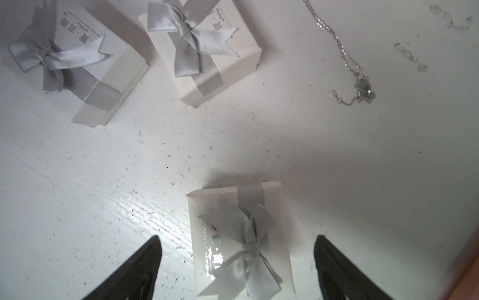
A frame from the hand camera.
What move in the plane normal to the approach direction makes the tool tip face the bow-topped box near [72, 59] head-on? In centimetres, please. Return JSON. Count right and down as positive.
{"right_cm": -12.9, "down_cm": -8.7}

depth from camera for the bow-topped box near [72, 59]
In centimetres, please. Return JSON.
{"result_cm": 12.9}

